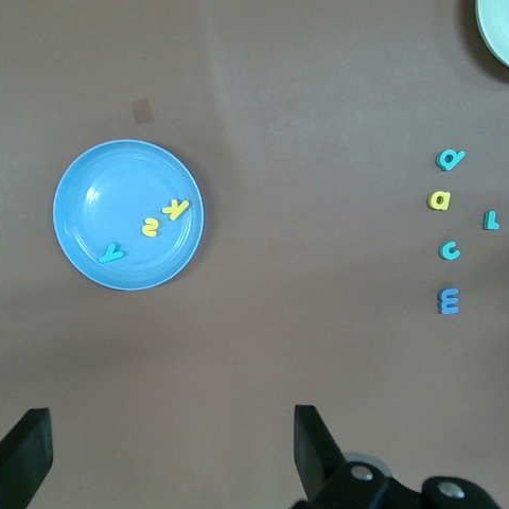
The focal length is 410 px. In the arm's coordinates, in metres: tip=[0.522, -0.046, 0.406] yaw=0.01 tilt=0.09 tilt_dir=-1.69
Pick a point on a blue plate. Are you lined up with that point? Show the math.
Blue plate: pixel (127, 202)
Where the gripper would land: (196, 250)
Offset right in the picture ≈ -0.091 m
Offset up in the picture ≈ 0.070 m
Picture right, in the arm's axes = (cos(yaw), sin(yaw)) = (cos(0.01), sin(0.01)) = (1.000, 0.010)
Picture up, in the arm's axes = (-sin(yaw), cos(yaw)) = (-0.010, 1.000)
Move = offset right × picture right + offset up × picture up = -0.091 × (1.000, 0.010) + 0.070 × (-0.010, 1.000) = (-0.092, 0.069) m
Target = tip + move = (0.522, -0.046) + (-0.092, 0.069) = (0.430, 0.023) m
Distance to move = √((-0.092)² + 0.069²) = 0.115 m
Lined up (within 0.02 m)? 0.115 ≥ 0.02, so no
